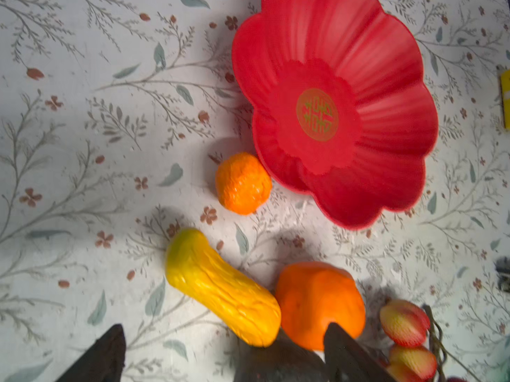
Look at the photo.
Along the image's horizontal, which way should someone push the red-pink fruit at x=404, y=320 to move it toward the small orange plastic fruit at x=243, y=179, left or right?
left

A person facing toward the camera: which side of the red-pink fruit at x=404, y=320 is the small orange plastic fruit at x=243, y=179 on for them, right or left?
right

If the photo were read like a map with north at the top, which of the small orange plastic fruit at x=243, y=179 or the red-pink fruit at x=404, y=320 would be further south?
the red-pink fruit

